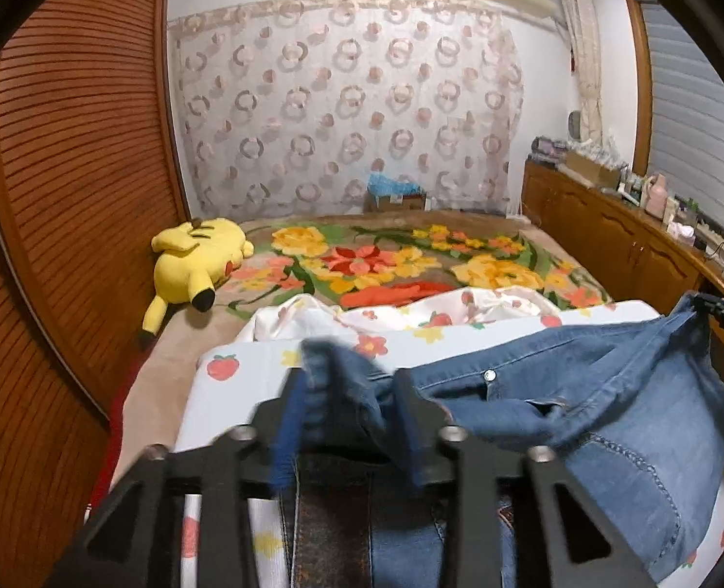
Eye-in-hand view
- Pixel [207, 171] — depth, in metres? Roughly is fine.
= 1.51
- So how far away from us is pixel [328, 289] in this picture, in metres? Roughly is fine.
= 0.77
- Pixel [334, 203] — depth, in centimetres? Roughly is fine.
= 179
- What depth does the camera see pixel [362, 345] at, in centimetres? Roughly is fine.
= 27
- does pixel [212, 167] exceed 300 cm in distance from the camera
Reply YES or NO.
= NO
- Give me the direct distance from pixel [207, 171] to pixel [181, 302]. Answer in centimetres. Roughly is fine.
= 122
